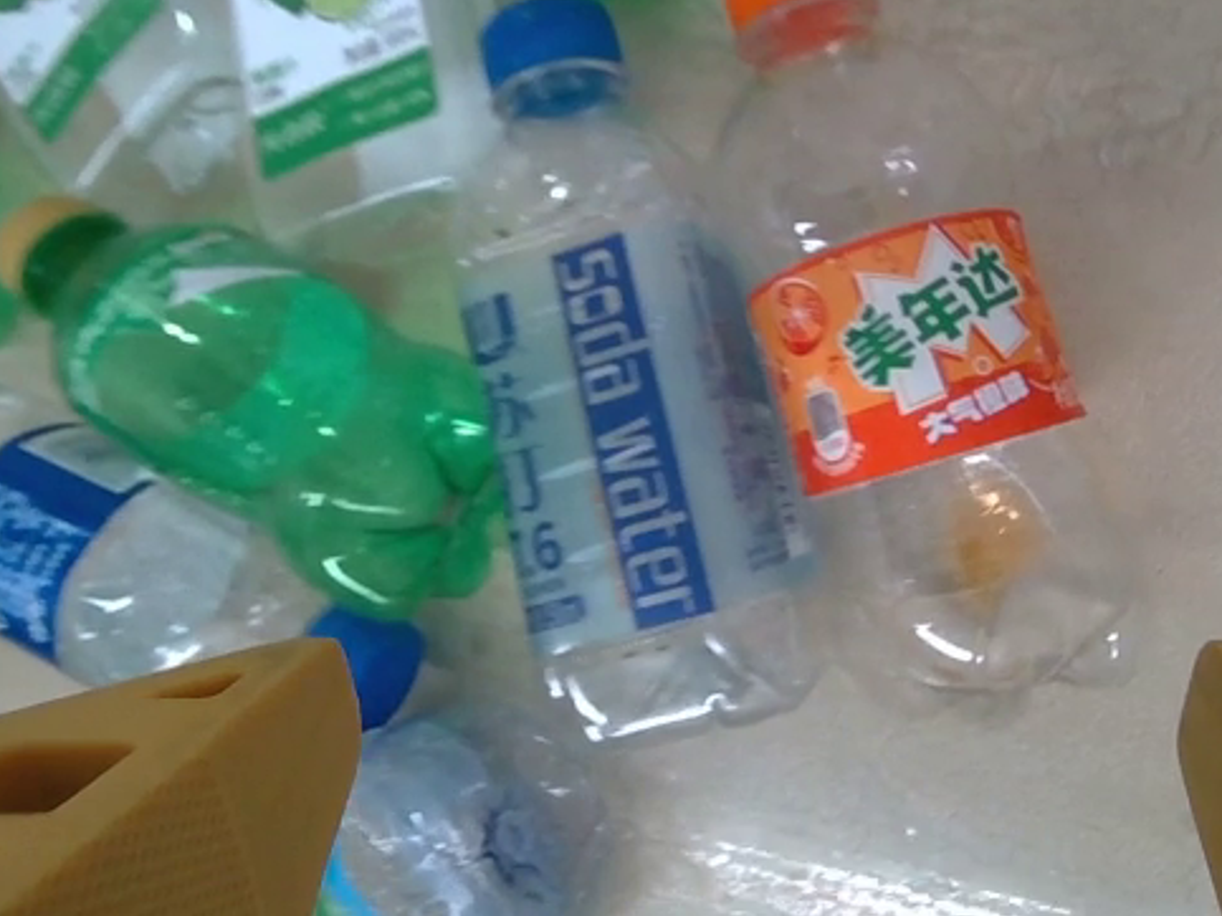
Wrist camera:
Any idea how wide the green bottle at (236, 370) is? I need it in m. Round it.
Close to 0.06 metres.
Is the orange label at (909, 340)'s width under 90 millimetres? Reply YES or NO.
YES
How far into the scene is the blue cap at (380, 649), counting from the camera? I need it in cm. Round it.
That's 24 centimetres.
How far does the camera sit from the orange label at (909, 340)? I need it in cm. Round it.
The orange label at (909, 340) sits about 17 centimetres away.
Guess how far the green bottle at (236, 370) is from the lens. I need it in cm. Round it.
About 22 centimetres.
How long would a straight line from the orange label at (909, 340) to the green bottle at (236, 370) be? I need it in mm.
153 millimetres or so.
